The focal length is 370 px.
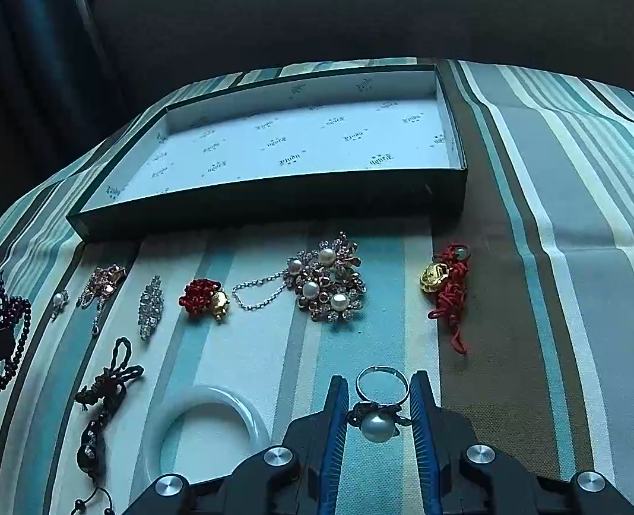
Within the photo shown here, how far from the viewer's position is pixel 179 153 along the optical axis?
37.6 centimetres

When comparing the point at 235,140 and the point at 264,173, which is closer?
the point at 264,173

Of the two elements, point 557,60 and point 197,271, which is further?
point 557,60

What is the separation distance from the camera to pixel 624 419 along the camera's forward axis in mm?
108

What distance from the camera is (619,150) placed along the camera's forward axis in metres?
0.24

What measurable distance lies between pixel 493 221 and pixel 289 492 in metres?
0.20

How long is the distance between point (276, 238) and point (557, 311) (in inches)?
6.90

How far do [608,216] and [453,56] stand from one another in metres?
0.66

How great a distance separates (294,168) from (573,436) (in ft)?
0.87

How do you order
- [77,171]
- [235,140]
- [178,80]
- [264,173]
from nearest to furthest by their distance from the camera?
1. [264,173]
2. [235,140]
3. [77,171]
4. [178,80]

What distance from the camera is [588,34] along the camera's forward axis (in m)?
0.52

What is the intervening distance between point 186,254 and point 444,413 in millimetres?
212

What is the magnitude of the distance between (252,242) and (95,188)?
0.21 m

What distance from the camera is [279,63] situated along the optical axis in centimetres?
79.8

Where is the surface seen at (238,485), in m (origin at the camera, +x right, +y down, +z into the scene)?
(-0.019, 0.048, 0.067)

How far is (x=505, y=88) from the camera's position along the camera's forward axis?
1.308ft

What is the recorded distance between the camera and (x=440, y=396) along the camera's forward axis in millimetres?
145

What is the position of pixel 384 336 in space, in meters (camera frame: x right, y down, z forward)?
(0.032, 0.038, 0.172)

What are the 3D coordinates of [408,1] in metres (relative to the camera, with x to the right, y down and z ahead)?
(0.162, -0.553, 0.620)

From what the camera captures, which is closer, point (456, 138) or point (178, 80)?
point (456, 138)

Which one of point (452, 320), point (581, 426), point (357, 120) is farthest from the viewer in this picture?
point (357, 120)

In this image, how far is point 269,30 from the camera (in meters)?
0.74

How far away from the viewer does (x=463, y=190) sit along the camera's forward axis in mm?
204
